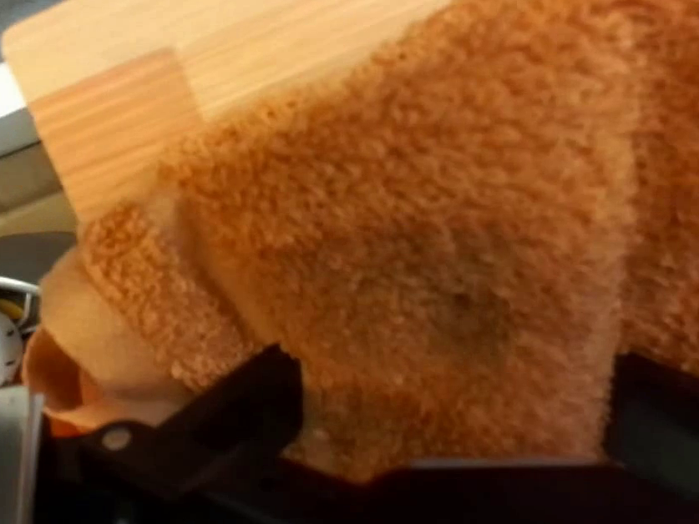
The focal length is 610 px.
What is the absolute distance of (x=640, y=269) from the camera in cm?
12.4

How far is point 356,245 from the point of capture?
12.4 cm

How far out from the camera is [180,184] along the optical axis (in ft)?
0.417

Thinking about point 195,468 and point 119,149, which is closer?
point 195,468

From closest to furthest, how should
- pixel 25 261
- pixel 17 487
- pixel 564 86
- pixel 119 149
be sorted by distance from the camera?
pixel 17 487 < pixel 564 86 < pixel 119 149 < pixel 25 261

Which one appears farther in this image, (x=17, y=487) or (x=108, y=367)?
(x=108, y=367)

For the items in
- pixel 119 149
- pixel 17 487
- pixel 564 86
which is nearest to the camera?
pixel 17 487

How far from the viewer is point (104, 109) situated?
132mm

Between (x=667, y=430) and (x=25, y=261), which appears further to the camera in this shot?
(x=25, y=261)

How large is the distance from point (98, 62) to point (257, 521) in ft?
0.331

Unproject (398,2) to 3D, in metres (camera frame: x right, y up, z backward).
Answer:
(0.010, 0.052, -0.123)

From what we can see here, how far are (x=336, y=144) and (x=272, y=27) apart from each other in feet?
0.097

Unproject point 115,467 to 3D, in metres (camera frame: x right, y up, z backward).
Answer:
(-0.035, -0.031, -0.091)

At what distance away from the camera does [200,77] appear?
12.9 cm

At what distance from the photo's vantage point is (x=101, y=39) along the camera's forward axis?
0.128m

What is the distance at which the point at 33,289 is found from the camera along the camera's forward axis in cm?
19.6

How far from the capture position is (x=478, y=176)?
11.6 centimetres

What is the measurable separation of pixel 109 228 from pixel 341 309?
51mm

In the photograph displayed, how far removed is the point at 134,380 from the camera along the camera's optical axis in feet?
0.426

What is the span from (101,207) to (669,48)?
0.393 ft

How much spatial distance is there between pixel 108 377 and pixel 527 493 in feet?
0.289

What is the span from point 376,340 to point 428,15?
2.66 inches

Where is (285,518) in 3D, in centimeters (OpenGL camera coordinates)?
(-0.8, -3.3, -7.8)
